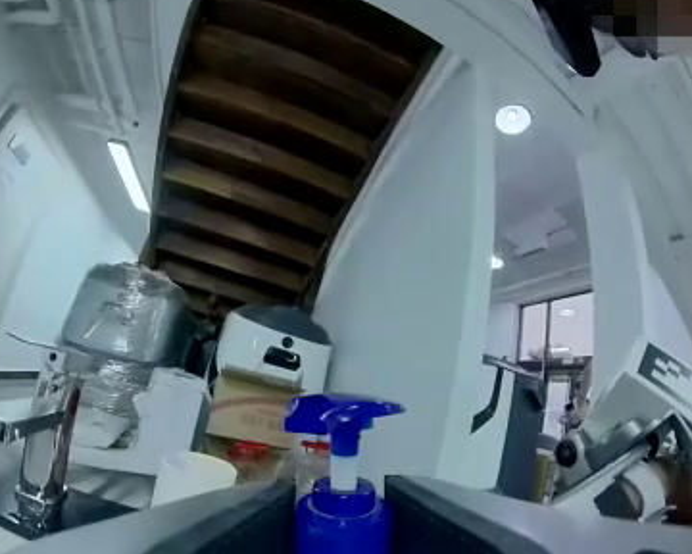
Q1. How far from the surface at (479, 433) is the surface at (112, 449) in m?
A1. 1.290

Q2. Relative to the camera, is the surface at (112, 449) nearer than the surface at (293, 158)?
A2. Yes.

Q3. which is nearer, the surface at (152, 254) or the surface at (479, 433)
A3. surface at (479, 433)

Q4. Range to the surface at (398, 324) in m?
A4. 1.070

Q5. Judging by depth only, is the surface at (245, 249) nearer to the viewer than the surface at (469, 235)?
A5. No.

